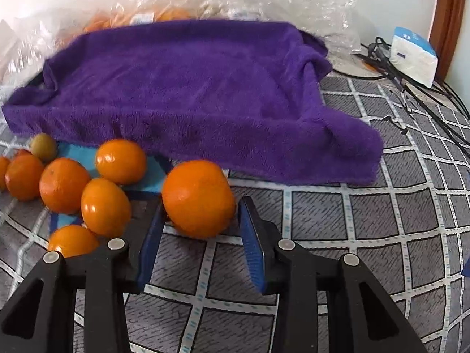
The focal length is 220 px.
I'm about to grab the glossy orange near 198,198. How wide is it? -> My estimate is 0.034 m.
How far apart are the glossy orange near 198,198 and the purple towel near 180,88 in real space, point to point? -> I get 0.139 m.
